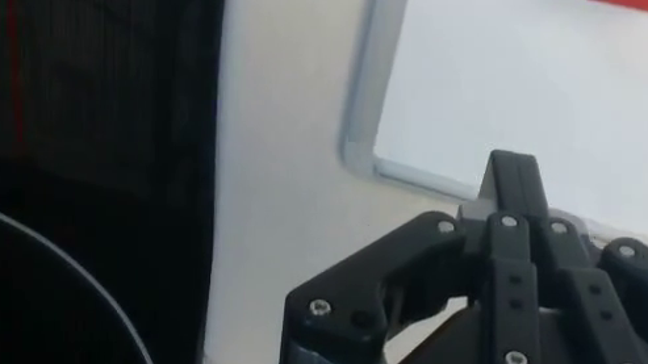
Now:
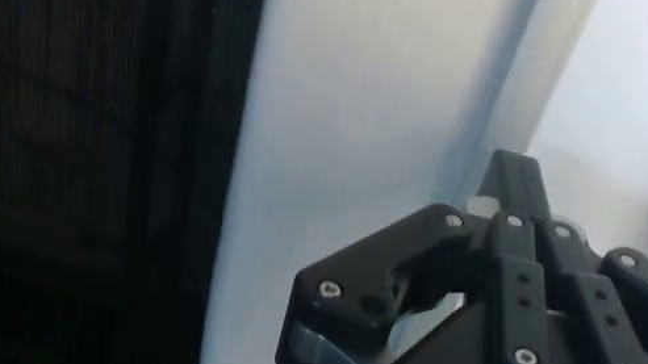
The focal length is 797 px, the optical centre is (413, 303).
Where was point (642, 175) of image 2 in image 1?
out of view
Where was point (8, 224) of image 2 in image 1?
[49, 147]
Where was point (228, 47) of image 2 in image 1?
out of view
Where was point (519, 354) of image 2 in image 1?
moved
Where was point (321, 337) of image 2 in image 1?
moved
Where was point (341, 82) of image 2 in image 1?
out of view
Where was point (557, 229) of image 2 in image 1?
moved
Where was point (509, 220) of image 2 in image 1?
moved
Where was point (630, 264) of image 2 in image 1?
moved
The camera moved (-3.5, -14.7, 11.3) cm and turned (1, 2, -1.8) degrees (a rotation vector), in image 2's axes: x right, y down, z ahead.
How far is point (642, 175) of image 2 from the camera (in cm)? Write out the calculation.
Same point in image 1: out of view, so can't triangulate
Depth ≈ 29.6 cm
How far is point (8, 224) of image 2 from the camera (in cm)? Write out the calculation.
Same point in image 1: (49, 147)
Lens distortion: small
With the camera's turn undone = (49, 147) rotated by (-1, -2, 1.8) degrees = (21, 147)
Shift in y = 147 - 224 = -77 px
Pixels from centre = 147 - 303 = -156 px
Depth = (focal length * move down - pixels from centre * move ahead) / shift = (797 * (-14.7) - (-156) * 11.3) / (-77) = (-11715.9 - (-1762.8)) / (-77) = -9953.1 / (-77) = 129.3 cm
